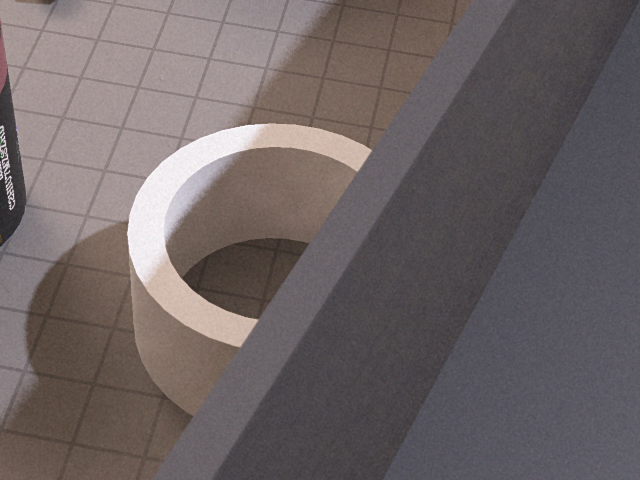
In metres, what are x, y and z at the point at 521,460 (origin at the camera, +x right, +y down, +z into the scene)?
(0.066, 0.072, 0.450)

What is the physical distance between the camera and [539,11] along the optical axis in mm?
379

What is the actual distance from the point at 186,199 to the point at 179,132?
81 mm

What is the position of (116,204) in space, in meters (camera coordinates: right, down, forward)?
(-0.077, -0.013, 0.516)

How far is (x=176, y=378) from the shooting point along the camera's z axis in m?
0.448

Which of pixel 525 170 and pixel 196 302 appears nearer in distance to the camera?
pixel 196 302

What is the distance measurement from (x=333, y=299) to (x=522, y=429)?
195mm

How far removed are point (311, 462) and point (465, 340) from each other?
166 millimetres

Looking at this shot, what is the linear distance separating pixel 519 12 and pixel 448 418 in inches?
6.27

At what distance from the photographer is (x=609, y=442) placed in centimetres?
45.6

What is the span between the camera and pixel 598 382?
472 mm

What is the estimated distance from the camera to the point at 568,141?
54.9 centimetres

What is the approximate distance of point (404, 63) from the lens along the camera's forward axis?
0.578 metres

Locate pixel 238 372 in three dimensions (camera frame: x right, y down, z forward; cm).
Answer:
(-1.6, 2.5, 26.2)

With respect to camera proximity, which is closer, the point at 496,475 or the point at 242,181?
the point at 496,475

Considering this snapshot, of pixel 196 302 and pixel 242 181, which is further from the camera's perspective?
pixel 242 181

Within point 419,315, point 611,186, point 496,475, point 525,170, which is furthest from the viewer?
point 611,186

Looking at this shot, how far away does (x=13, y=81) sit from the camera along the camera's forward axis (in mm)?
557

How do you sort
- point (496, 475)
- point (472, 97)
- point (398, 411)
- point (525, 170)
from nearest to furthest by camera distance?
point (472, 97)
point (398, 411)
point (496, 475)
point (525, 170)

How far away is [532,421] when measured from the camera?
460mm

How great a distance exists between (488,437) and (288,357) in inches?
8.02

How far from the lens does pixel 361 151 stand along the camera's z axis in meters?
0.475

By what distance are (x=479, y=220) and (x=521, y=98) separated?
4.0 centimetres
